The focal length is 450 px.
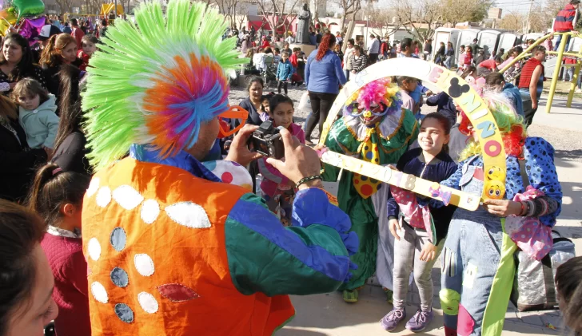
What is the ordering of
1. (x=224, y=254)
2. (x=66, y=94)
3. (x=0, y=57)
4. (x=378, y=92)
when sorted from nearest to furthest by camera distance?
(x=224, y=254), (x=66, y=94), (x=378, y=92), (x=0, y=57)

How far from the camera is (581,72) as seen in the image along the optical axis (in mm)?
16766

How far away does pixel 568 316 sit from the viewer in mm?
1259

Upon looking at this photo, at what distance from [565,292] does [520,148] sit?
1126 mm

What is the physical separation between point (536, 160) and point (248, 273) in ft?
5.50

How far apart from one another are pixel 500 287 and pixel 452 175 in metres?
0.68

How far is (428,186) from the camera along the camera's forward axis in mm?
2604

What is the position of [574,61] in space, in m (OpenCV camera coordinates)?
(11.06, -4.18, 17.69)

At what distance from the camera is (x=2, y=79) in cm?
447

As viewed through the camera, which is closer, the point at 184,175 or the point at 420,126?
the point at 184,175

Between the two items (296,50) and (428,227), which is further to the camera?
(296,50)

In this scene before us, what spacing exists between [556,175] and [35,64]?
499 cm

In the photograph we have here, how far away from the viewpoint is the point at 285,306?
1523 mm

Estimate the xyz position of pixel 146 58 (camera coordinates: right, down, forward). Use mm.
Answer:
(-408, -310, 1282)

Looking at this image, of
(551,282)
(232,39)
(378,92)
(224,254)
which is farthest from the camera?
(378,92)

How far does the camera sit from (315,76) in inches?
285

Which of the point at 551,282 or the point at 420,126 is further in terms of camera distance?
the point at 420,126

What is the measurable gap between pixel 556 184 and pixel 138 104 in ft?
6.43

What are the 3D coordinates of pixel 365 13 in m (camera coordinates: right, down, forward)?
(9.37, -19.34, 56.84)

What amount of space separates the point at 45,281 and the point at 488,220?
2.08 meters

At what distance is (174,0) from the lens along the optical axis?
1.37 m

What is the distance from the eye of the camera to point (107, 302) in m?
1.38

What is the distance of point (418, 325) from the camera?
315 centimetres
